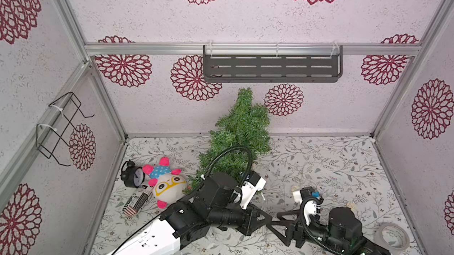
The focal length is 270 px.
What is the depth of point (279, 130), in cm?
127.1
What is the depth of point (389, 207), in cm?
100.2
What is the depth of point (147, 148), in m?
1.192
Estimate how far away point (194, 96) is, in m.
1.127
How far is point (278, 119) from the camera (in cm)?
123.2
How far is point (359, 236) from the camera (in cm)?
60.6
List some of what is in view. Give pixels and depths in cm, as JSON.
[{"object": "striped flag item", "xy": [133, 205], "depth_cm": 96.6}]
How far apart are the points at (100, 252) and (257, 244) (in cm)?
52.7
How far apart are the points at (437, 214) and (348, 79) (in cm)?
58.6
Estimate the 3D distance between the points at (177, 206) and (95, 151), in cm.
68.8
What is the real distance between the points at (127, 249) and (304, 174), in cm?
79.8
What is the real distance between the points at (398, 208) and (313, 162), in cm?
35.4
